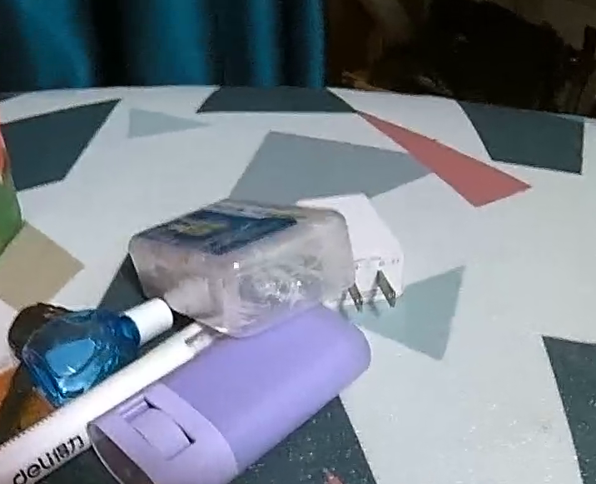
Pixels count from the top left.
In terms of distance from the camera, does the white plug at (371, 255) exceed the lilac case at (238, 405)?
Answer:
yes
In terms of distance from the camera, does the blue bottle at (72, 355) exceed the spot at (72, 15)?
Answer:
no
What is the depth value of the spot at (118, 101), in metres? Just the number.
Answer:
0.464
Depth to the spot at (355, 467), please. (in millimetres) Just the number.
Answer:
191
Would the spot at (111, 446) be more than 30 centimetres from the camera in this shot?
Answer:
no
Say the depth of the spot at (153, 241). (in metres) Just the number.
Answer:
0.237
